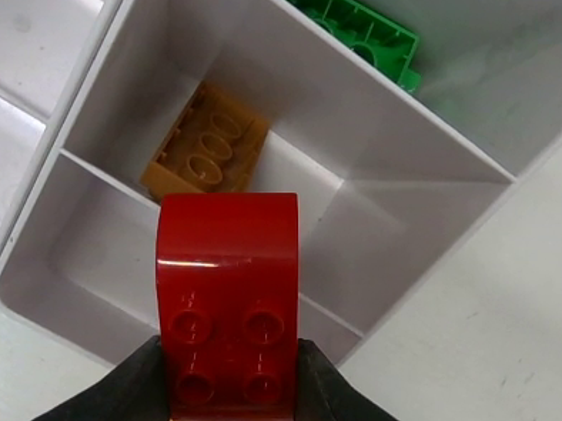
<question>Project the fingertip-to-orange brick at column 206, row 156 vector onto the approach axis: how long is it? In m, please.</question>
<answer>0.073</answer>
<question>Project the fingertip-to-green brick at column 355, row 27 vector onto the approach axis: how long is it? In m, please.</question>
<answer>0.102</answer>
<question>Figure out the distance from the fingertips to the red brick at column 227, row 291. In m, please.</question>
<answer>0.029</answer>
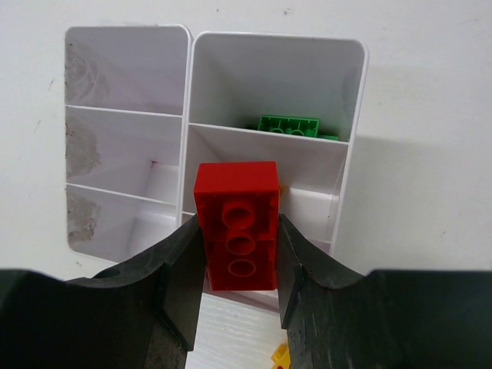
<question>Project the fingertip-to-green brick at column 288, row 124 vector onto the approach axis: how long is it? In m, please.</question>
<answer>0.108</answer>
<question>Figure out the distance from the fingertips to the red brick at column 235, row 192. In m, please.</question>
<answer>0.042</answer>
